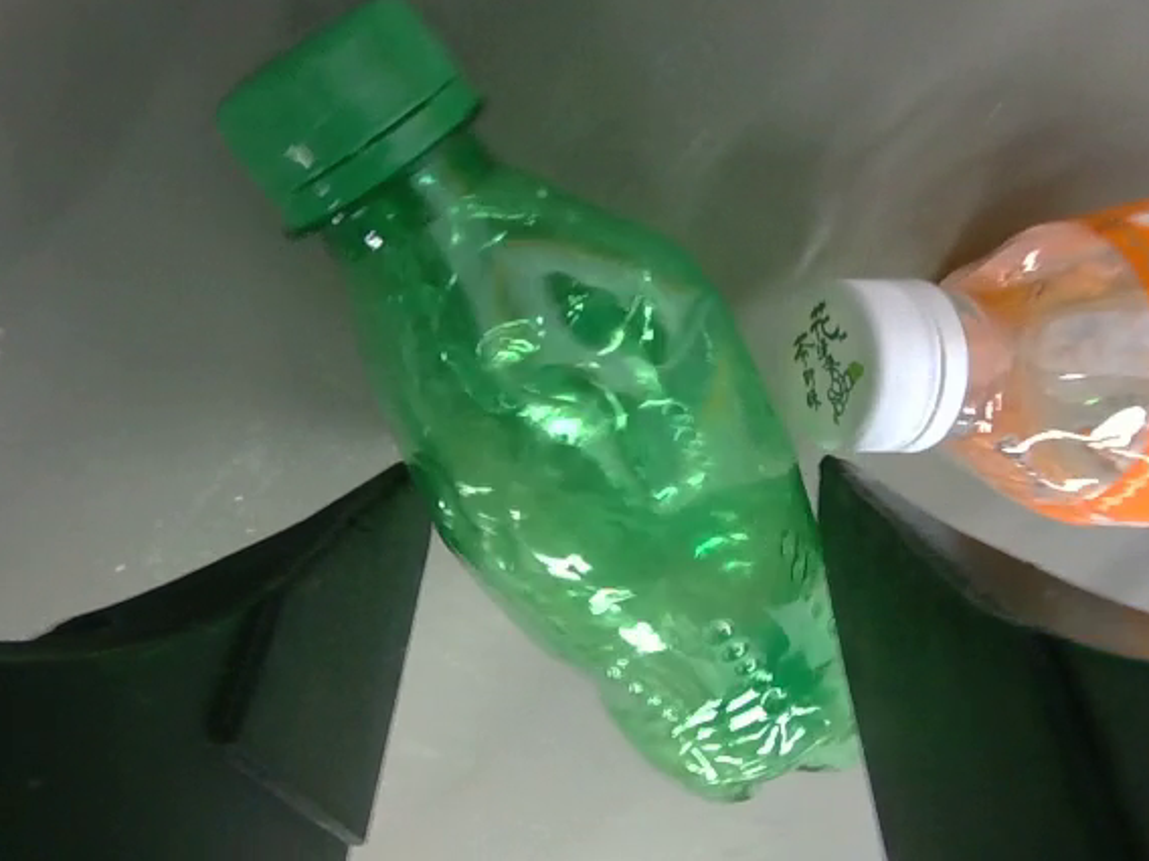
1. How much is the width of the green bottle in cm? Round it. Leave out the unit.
6
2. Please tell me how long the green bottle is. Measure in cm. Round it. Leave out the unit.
14
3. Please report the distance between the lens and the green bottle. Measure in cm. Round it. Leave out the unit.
11
